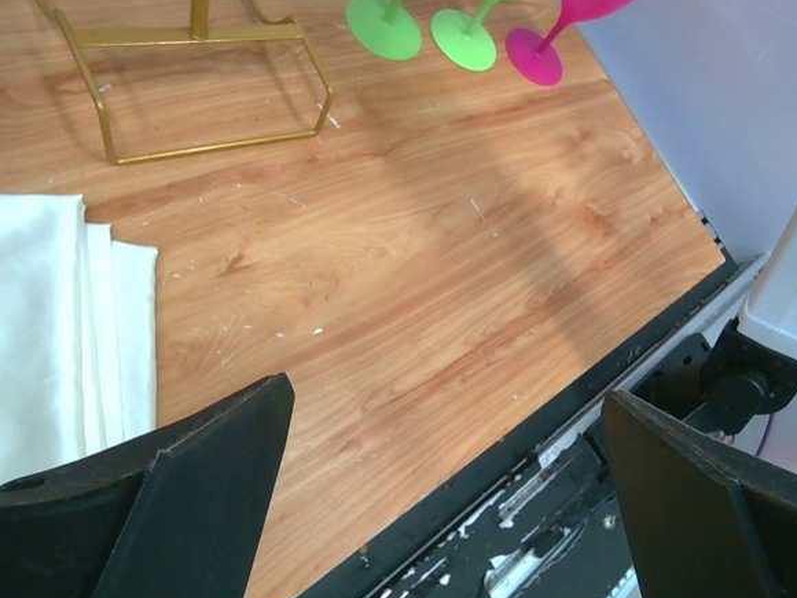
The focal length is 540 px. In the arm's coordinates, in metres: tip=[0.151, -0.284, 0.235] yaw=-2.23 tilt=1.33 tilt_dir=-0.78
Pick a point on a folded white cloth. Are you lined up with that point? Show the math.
Folded white cloth: at (55, 326)
Spot straight below the gripper: (285, 489)
Error right in the picture ≈ -0.137 m
Error up in the picture ≈ 0.068 m
Picture right, in the arm's axes = (cos(yaw), sin(yaw)) = (cos(-2.23), sin(-2.23)) = (-0.612, -0.790)
Picture up, in the arm's axes = (-sin(yaw), cos(yaw)) = (0.790, -0.612)
Move = error right × picture right + error up × picture up = -0.137 × (-0.612, -0.790) + 0.068 × (0.790, -0.612) = (0.138, 0.067) m
Goal = tip + move = (0.151, -0.284) + (0.138, 0.067) = (0.289, -0.217) m
Length of the move = √(0.138² + 0.067²) = 0.153 m
Lined up (within 0.02 m)? 0.153 ≥ 0.02, so no
